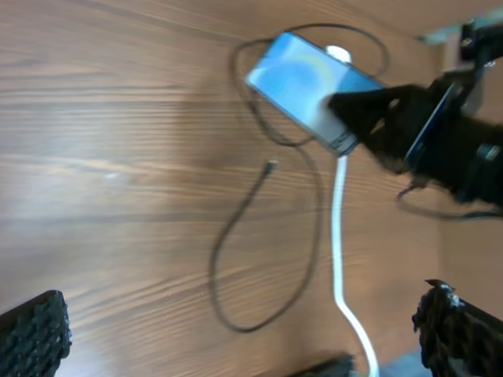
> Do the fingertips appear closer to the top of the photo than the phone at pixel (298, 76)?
No.
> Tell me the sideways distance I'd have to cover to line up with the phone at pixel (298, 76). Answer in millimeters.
From here, 68 millimeters to the right.
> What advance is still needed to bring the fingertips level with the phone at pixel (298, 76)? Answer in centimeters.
Approximately 31.0 centimeters.
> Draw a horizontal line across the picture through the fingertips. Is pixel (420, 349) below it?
Yes.
